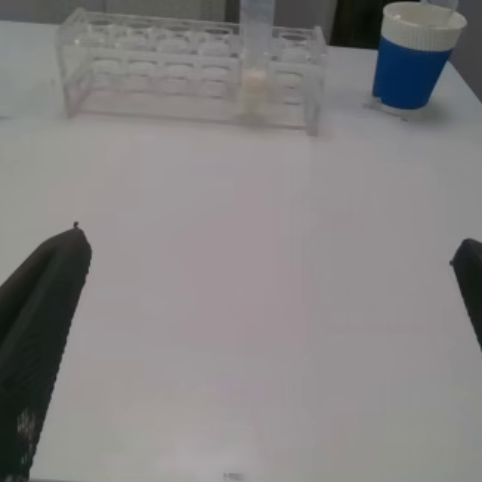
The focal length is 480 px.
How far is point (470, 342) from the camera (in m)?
0.284
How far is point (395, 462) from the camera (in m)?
0.230
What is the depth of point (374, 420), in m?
0.245
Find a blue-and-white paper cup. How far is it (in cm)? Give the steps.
Location: (420, 27)
Opposite edges: (379, 54), (445, 63)
Size in the image = sqrt((445 - 379)^2 + (63 - 54)^2) = 67 px
Actual size ≈ 6.3 cm
Distance from the camera = focal length * actual size / size in the image = 480 * 6.3 / 67 = 45.1 cm
